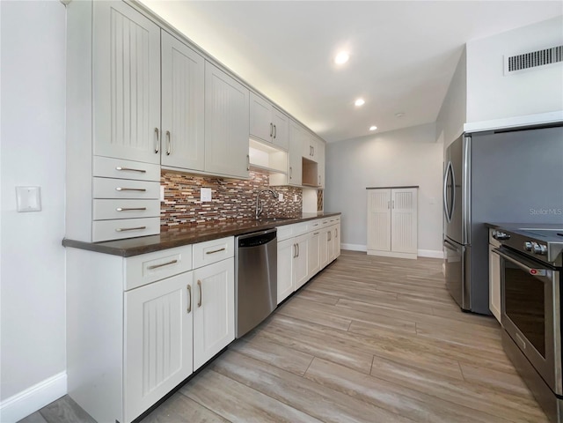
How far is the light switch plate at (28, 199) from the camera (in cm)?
122.0
